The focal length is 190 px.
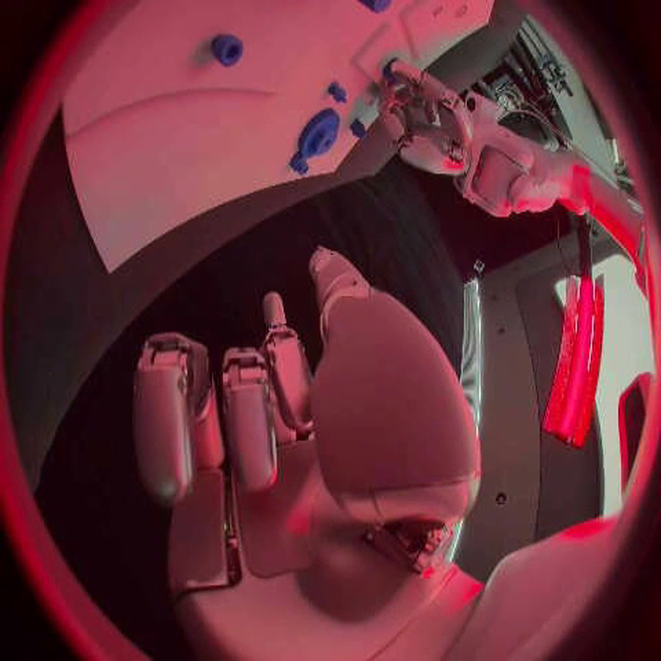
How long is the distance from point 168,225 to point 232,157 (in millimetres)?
77

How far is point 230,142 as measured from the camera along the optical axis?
0.369 feet

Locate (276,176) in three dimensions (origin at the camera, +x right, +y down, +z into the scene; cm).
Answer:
(-6.7, -16.6, 21.2)

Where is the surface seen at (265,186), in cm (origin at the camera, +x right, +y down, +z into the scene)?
(-8.2, -15.4, 21.2)

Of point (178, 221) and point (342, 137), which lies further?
point (342, 137)

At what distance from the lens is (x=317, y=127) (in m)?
0.16

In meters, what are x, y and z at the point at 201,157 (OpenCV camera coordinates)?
(-0.098, -0.109, 0.102)

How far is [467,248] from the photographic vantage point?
6.400 feet

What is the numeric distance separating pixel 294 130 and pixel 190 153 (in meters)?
0.12

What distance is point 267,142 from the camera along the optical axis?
0.479 feet

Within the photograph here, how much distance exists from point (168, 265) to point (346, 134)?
0.977 feet

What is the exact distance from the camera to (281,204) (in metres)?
0.31

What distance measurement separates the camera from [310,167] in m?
0.26

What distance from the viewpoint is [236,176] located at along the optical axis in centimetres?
15.4

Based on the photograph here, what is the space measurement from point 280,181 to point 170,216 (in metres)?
0.16

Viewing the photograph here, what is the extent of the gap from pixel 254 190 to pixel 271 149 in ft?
0.18

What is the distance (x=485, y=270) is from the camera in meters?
1.93

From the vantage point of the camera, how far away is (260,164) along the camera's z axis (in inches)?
6.61

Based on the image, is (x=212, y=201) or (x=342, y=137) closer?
(x=212, y=201)

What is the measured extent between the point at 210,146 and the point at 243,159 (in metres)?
0.05
